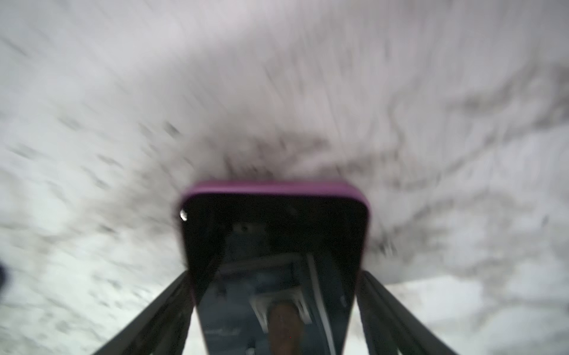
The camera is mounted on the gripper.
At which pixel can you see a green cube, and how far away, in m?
can't see any green cube
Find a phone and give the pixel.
(274, 234)
